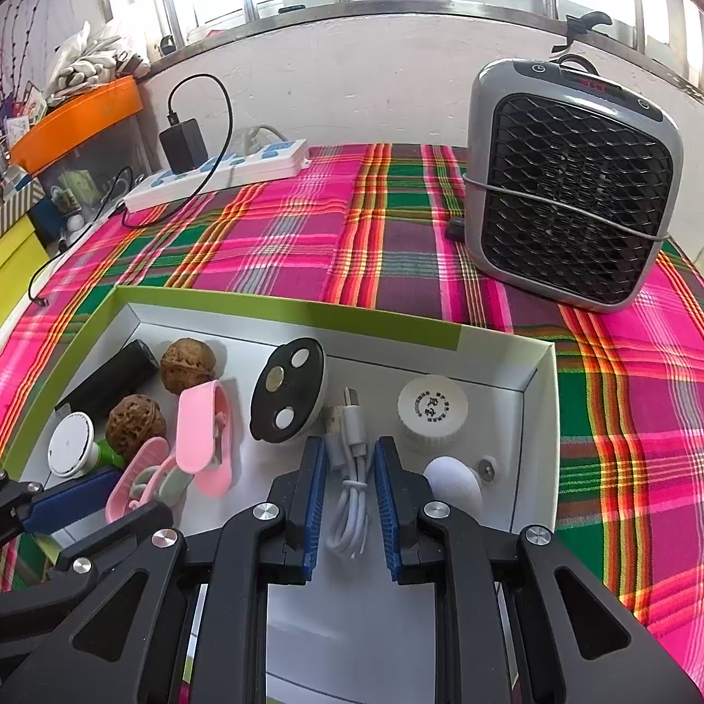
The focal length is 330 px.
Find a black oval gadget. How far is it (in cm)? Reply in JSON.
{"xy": [289, 382], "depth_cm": 12.9}
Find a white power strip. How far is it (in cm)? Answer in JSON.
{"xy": [284, 160], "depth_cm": 30.1}
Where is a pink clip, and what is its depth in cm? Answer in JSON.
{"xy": [202, 450], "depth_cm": 11.3}
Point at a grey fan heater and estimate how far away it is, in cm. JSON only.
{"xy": [575, 164], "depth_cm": 10.4}
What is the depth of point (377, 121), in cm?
37.7
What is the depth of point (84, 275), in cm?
27.0
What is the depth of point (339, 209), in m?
0.26
